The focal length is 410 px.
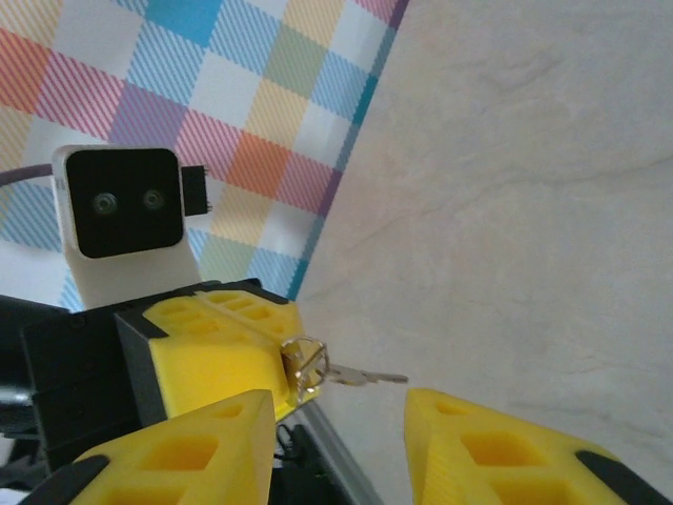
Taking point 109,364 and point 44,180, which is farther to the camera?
point 44,180

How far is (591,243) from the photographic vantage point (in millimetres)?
313

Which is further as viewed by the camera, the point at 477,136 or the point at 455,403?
the point at 477,136

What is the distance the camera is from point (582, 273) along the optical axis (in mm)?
313

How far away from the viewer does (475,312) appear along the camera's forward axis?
15.22 inches

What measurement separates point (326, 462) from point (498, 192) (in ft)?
1.229

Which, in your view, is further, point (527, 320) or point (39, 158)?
point (39, 158)

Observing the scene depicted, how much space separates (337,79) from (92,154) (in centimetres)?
61.3

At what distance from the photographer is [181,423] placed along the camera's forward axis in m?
0.074

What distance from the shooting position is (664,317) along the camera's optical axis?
263 millimetres

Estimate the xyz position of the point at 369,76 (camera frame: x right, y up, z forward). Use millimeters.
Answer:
(67, 311, 722)

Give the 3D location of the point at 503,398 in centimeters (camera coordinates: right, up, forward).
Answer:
(14.3, -12.0, 34.1)

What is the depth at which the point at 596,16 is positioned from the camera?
35.8 cm

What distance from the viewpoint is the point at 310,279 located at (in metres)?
0.677

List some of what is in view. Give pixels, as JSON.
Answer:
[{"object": "key", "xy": [363, 374]}]

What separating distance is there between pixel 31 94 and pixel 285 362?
60.5 centimetres

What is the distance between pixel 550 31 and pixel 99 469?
48.5cm

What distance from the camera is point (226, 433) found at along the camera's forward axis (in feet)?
0.230
